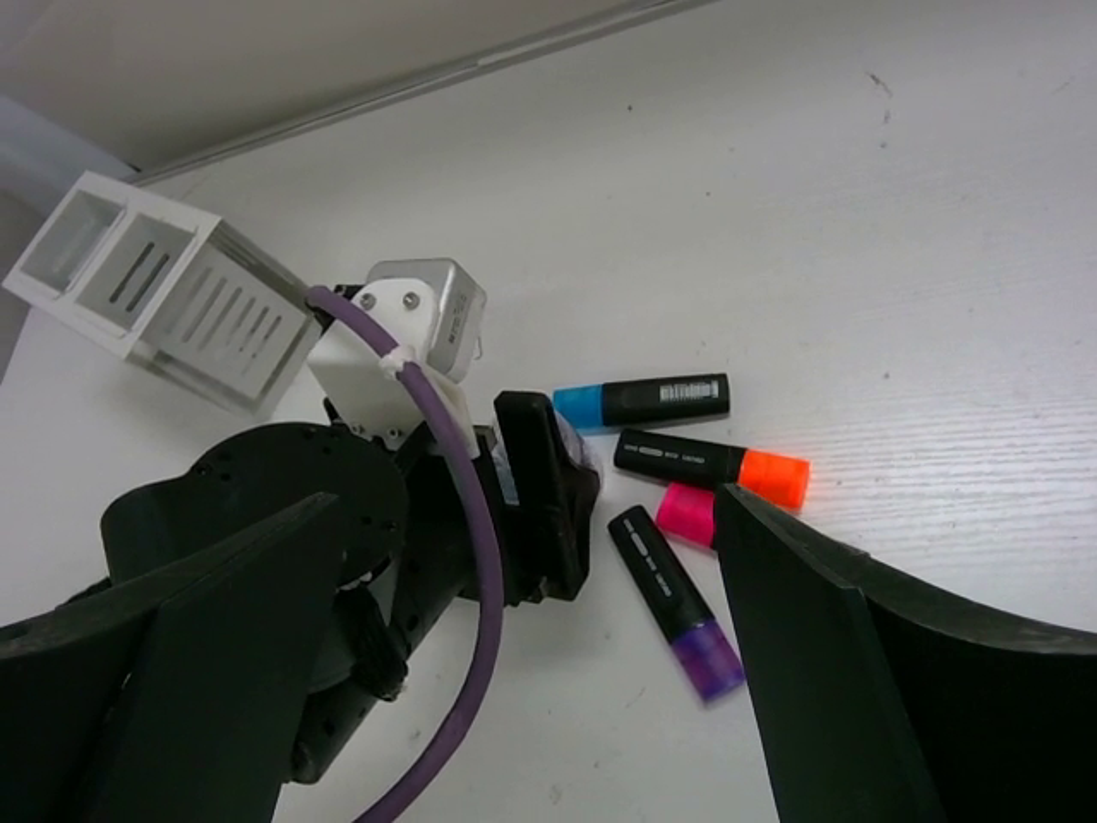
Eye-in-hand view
(1) The marker at (683, 616), length end to end? Roughly is fine. Spell it out.
Solution: Four inches
(2) Looking at the marker at (683, 616), how wide is it? Roughly is fine. Spell it out.
Solution: One inch
